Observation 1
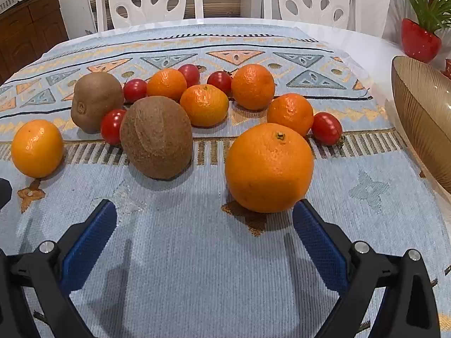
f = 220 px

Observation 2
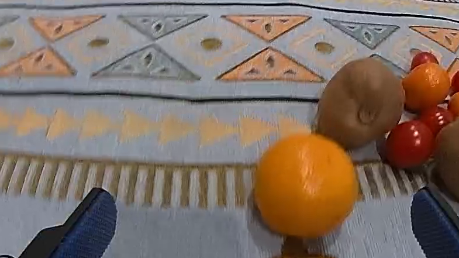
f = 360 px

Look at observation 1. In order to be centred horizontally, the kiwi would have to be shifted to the right.
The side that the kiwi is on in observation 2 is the right.
